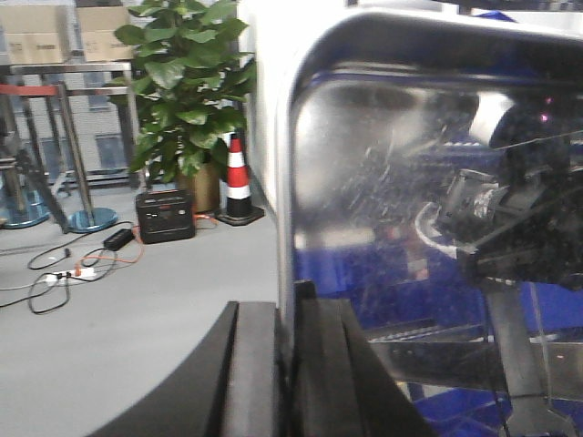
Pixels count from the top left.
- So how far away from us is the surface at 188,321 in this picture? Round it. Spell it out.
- One hundred eighty-two centimetres
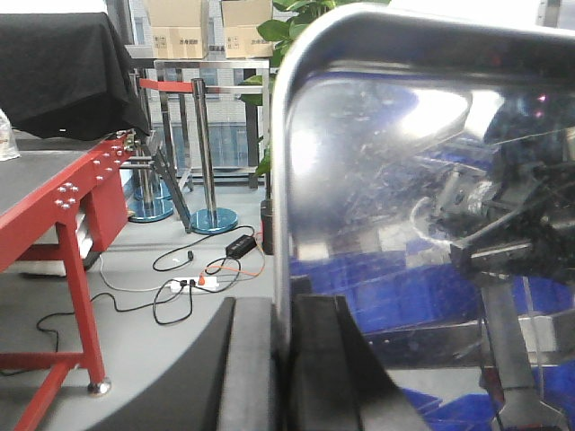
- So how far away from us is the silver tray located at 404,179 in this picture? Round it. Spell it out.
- Seventeen centimetres
